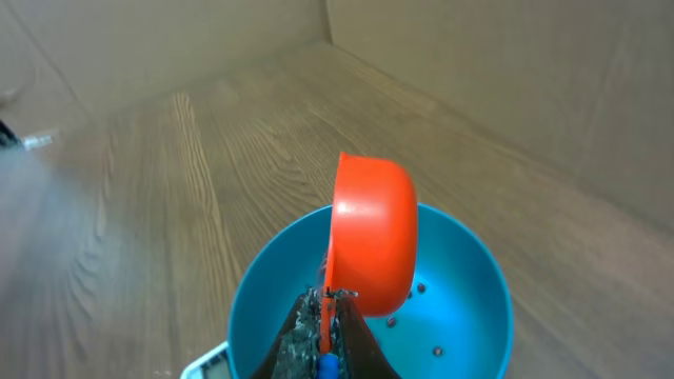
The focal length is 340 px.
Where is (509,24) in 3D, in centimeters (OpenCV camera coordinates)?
(18.8, -17.6, 36.5)

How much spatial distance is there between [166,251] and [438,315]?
33.1 centimetres

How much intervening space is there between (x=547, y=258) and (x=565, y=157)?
0.130m

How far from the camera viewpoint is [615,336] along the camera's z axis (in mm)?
252

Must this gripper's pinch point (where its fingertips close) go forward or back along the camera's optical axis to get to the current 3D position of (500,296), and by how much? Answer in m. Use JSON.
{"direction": "forward", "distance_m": 0.094}

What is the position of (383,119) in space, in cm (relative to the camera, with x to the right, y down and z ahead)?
(8.0, -11.0, 54.8)

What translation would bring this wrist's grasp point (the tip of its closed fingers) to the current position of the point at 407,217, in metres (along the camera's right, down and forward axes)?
(0.026, -0.024, 0.027)

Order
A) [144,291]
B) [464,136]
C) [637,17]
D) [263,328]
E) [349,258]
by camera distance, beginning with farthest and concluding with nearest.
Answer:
[464,136]
[144,291]
[637,17]
[263,328]
[349,258]

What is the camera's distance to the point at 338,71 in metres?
0.729

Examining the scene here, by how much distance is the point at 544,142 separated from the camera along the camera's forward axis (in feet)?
1.277

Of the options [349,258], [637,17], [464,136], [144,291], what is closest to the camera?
[349,258]

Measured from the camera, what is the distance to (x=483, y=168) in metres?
0.415

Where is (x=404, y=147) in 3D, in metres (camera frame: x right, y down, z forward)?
(0.099, -0.056, 0.479)

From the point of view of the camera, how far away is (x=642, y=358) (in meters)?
0.239

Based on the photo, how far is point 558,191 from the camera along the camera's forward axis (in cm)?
36.6

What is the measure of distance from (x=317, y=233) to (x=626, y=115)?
28.8 cm

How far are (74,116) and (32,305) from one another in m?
0.564

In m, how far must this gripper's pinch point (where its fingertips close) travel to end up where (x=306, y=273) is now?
0.187

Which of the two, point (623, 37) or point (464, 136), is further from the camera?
point (464, 136)

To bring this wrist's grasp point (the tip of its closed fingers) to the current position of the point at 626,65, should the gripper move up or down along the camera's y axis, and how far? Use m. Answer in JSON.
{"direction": "up", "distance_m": 0.136}

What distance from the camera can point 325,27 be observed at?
0.874m

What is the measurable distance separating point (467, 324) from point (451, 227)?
0.065 metres

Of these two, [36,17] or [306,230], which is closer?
[306,230]

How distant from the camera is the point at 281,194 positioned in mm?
455

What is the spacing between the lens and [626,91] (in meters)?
0.289

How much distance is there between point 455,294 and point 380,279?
151 millimetres

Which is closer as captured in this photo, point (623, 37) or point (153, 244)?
point (623, 37)
